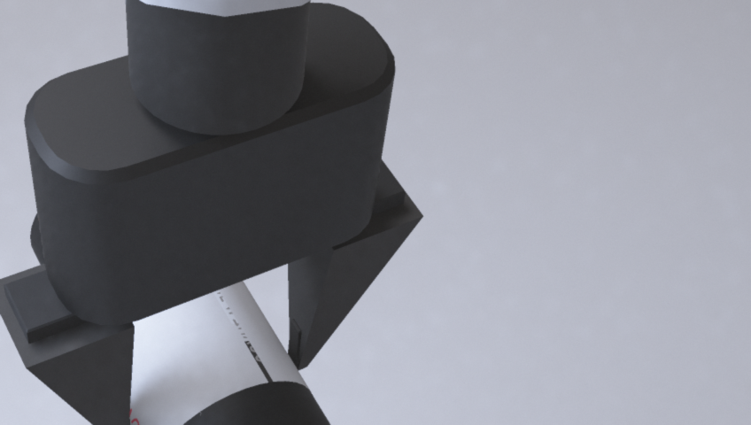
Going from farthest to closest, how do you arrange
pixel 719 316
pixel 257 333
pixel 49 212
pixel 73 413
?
1. pixel 719 316
2. pixel 73 413
3. pixel 257 333
4. pixel 49 212

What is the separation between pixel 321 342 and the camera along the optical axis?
0.430 metres

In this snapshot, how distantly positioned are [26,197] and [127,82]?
2.537ft

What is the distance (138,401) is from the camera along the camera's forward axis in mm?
411

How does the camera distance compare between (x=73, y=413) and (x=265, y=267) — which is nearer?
(x=265, y=267)

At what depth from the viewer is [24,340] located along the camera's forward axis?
34.5 cm

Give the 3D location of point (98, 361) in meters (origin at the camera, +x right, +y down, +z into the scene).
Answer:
(-0.075, 0.041, 0.358)

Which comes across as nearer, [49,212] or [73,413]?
[49,212]

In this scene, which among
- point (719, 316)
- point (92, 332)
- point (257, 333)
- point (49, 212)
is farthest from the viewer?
point (719, 316)

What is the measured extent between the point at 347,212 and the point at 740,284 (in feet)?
2.191

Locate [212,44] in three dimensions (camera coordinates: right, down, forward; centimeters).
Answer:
(-3.5, -3.6, 28.3)

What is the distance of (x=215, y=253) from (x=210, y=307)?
0.281ft

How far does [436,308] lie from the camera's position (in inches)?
36.73

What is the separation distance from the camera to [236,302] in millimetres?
429

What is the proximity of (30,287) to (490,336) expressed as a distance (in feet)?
1.921

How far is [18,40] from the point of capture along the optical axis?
4.327ft

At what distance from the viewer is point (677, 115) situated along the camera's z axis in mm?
1194

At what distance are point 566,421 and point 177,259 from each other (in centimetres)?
54.0

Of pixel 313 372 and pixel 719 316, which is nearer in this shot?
pixel 313 372

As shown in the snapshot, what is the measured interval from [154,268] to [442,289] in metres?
0.633

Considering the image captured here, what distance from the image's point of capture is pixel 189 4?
25.8 centimetres

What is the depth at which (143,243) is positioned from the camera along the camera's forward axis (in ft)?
1.050

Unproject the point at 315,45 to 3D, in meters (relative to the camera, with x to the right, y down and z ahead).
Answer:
(-0.015, -0.042, 0.332)
